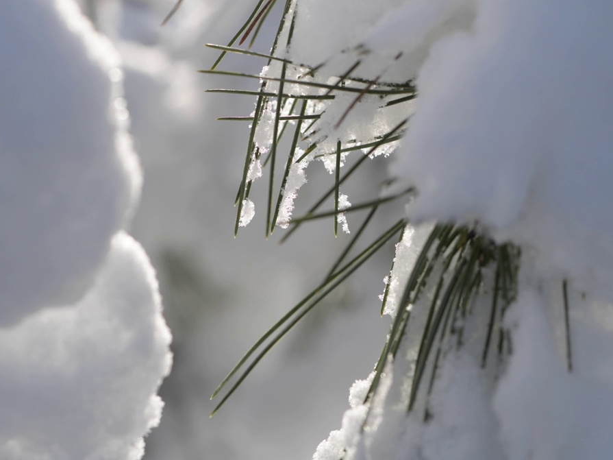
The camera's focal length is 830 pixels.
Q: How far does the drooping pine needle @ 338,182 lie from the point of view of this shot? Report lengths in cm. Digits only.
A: 27
